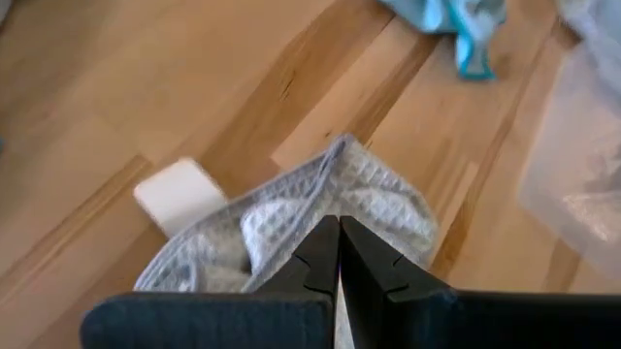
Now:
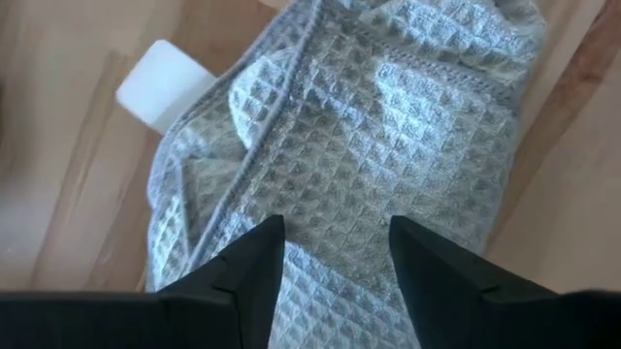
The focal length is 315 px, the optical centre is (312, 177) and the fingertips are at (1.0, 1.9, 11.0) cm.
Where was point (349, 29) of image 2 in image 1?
[336, 199]
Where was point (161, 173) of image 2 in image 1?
[160, 268]
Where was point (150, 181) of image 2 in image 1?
[144, 274]
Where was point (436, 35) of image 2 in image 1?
[384, 215]
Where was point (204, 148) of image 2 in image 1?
[211, 254]
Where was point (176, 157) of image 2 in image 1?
[184, 257]
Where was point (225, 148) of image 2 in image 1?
[230, 259]
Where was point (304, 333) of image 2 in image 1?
out of view
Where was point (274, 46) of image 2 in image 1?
[277, 191]
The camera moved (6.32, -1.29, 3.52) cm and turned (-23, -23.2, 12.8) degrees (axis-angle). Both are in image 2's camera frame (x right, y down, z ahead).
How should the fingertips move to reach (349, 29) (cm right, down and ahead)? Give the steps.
In image 1: (336, 199)
Lens distortion: small
Without the rotation = (336, 199) rotated by (23, 23.2, -12.8) degrees = (473, 38)
Shift in x = 473 - 349 = 124 px
Pixels from centre = 473 - 312 = 161 px
Depth = (focal length * move right - pixels from centre * move ahead) / shift = (315 * 6.32 - 161 * 3.52) / 124 = (1990.8 - 566.72) / 124 = 1424.08 / 124 = 11.5 cm
Right of the camera = (x - centre x) * depth / focal length = (349 - 312) * 11.5 / 315 = 1.4 cm
Down from the camera = (y - centre y) * depth / focal length = (29 - 177) * 11.5 / 315 = -5.4 cm
From the fingertips = (right, down, depth) - fingertips = (1.4, -5.4, 11.5) - (1.0, 1.9, 11.0) = (0.4, -7.3, 0.5) cm
Is that point where the fingertips would close? no
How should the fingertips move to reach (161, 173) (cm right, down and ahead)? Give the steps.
In image 1: (160, 268)
Lens distortion: small
Without the rotation = (160, 268) rotated by (23, 23.2, -12.8) degrees = (309, 150)
Shift in x = 309 - 161 = 148 px
Pixels from centre = 309 - 312 = -3 px
Depth = (focal length * move right - pixels from centre * move ahead) / shift = (315 * 6.32 - (-3) * 3.52) / 148 = (1990.8 - (-10.56)) / 148 = 2001.36 / 148 = 13.5 cm
Right of the camera = (x - centre x) * depth / focal length = (161 - 312) * 13.5 / 315 = -6.5 cm
Down from the camera = (y - centre y) * depth / focal length = (173 - 177) * 13.5 / 315 = -0.2 cm
From the fingertips = (right, down, depth) - fingertips = (-6.5, -0.2, 13.5) - (1.0, 1.9, 11.0) = (-7.5, -2.1, 2.5) cm
Is that point where the fingertips would close? no
